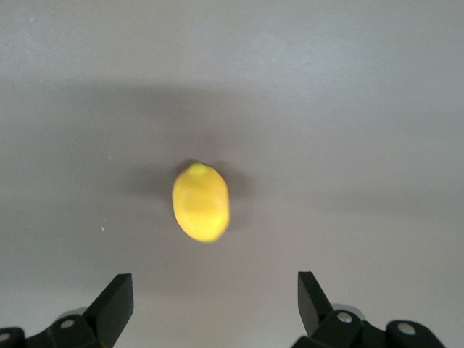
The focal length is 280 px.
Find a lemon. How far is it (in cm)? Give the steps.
Pixel: (200, 192)
Edges: (201, 163), (201, 241)
Apparent size = 241 - 163 = 78 px
Actual size ≈ 8.6 cm
Distance from the camera = focal length · actual size / apparent size = 280 · 8.6 / 78 = 30.9 cm
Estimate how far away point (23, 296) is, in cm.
39.4
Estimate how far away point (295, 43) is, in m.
0.286
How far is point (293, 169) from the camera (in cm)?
32.9
